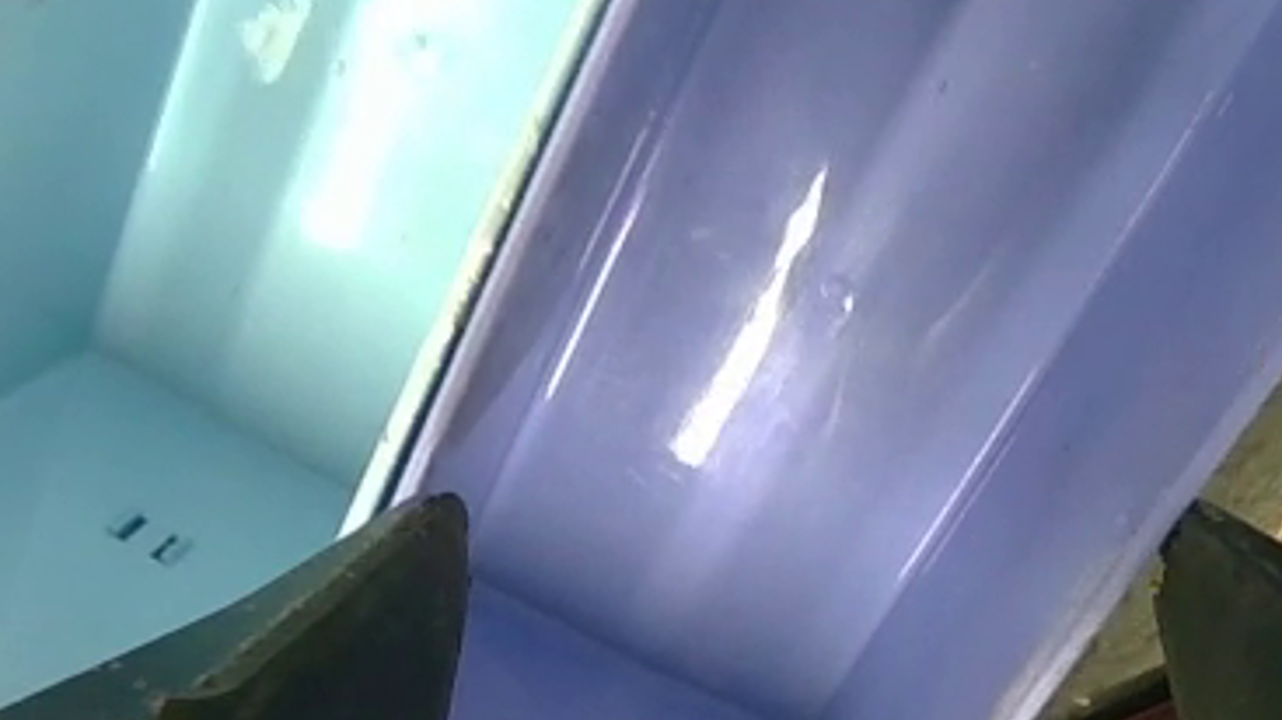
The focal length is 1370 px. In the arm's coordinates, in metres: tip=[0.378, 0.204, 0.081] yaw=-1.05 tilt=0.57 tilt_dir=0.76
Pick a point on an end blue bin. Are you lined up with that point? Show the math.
End blue bin: pixel (1039, 43)
Going straight down, the gripper lands at: (869, 351)
Gap right in the image ≈ 0.024 m
Gap up in the image ≈ 0.046 m
Image right, in the arm's axes = (cos(yaw), sin(yaw)) = (cos(-1.05), sin(-1.05)) = (0.498, -0.867)
Image up, in the arm's axes = (-sin(yaw), cos(yaw)) = (0.867, 0.498)
Move = gap right · image right + gap up · image up = 0.024 · (0.498, -0.867) + 0.046 · (0.867, 0.498) = (0.052, 0.002) m
Goal = tip + move = (0.378, 0.204) + (0.052, 0.002) = (0.430, 0.206) m
Length of the move = √(0.052² + 0.002²) = 0.052 m
Lined up (within 0.02 m)? 0.052 ≥ 0.02, so no
